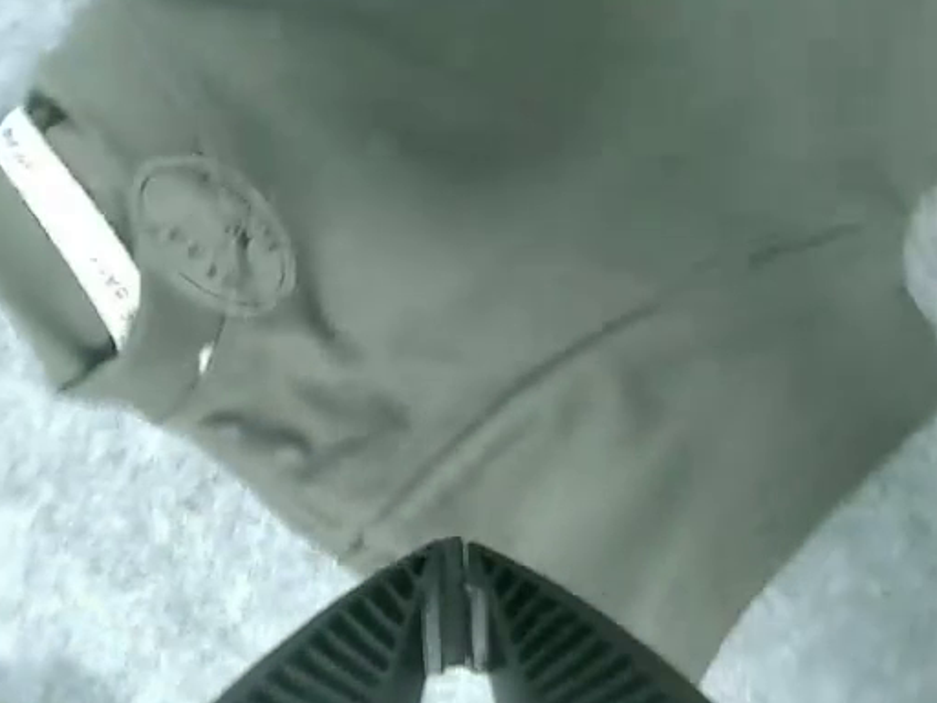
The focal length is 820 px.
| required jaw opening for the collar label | 0.5 inches |
